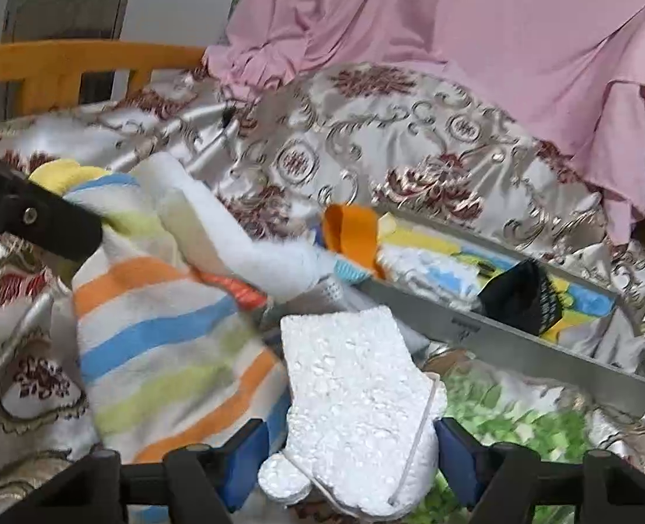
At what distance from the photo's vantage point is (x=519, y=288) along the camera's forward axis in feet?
1.218

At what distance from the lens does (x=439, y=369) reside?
26.5 cm

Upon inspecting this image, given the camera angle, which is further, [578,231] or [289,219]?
[578,231]

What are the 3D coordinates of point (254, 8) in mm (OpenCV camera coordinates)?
(-204, -745, 1096)

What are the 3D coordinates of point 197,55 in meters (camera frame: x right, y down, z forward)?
(-0.290, -0.484, 0.894)

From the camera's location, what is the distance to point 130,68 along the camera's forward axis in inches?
27.79

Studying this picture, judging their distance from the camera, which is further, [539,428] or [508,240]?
[508,240]

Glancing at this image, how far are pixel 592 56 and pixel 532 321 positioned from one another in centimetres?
91.8

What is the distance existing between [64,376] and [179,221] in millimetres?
129

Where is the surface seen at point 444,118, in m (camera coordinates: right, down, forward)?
(0.204, -0.253, 0.701)

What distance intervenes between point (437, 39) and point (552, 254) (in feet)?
2.199

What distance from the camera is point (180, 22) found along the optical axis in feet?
4.187

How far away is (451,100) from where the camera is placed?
29.03 inches

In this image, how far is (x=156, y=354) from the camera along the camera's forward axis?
0.142m

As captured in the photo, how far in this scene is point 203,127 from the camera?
1.836ft

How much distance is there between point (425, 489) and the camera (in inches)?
4.55

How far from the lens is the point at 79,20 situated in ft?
4.549

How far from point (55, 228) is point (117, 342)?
0.148ft

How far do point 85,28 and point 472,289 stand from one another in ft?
5.898

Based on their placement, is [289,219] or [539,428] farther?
[289,219]

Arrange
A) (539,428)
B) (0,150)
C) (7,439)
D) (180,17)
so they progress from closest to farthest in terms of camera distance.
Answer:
1. (7,439)
2. (539,428)
3. (0,150)
4. (180,17)

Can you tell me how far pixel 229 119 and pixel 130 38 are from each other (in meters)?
1.105

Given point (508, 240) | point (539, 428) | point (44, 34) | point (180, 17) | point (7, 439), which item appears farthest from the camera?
point (44, 34)
